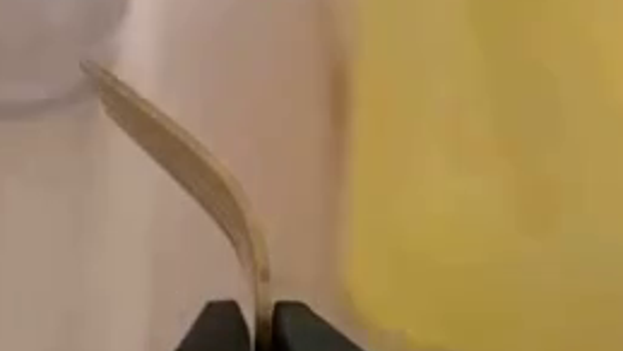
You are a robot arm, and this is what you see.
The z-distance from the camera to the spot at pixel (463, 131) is 22.5 cm.
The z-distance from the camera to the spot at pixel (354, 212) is 19.7 cm.
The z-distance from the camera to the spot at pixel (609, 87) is 25.2 cm.
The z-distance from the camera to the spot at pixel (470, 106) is 23.1 cm.
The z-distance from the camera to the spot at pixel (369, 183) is 19.8 cm.
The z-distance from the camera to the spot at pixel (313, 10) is 23.5 cm.
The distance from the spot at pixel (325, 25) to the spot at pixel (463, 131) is 4.9 cm.
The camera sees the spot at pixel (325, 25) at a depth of 23.3 cm.
